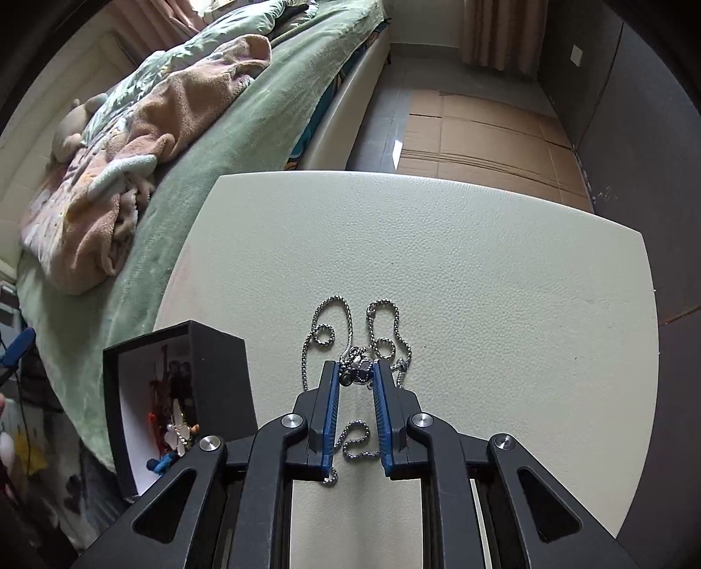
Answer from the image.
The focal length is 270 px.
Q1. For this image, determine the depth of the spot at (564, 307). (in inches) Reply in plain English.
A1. The spot at (564, 307) appears at a camera distance of 5.6 in.

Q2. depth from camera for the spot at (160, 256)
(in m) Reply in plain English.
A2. The range from the camera to the spot at (160, 256) is 0.226 m.

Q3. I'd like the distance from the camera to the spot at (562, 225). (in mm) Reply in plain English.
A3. The distance from the camera to the spot at (562, 225) is 160 mm.

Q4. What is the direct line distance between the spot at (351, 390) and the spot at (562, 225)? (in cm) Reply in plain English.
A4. As the crow flies, the spot at (351, 390) to the spot at (562, 225) is 20.1 cm.

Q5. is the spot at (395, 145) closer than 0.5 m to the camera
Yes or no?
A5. No

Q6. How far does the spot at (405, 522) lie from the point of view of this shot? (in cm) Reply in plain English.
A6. Seen from the camera, the spot at (405, 522) lies at a depth of 12.2 cm.

